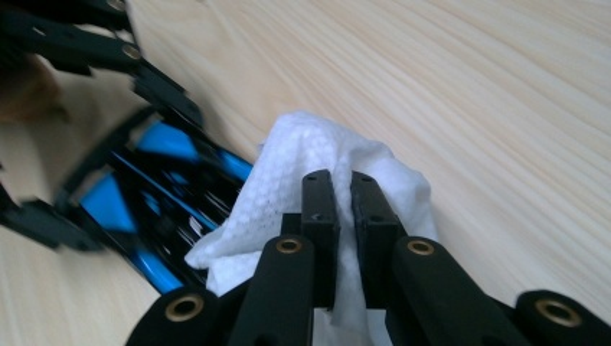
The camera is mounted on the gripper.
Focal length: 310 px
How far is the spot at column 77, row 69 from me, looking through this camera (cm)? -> It's roughly 16.6 centimetres from the lens.
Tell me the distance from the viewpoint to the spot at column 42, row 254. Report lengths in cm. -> Maybe 16.1 centimetres.
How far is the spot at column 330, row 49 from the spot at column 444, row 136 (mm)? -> About 89 millimetres.
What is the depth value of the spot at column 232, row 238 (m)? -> About 0.092 metres.
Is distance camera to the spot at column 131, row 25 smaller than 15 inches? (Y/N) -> Y
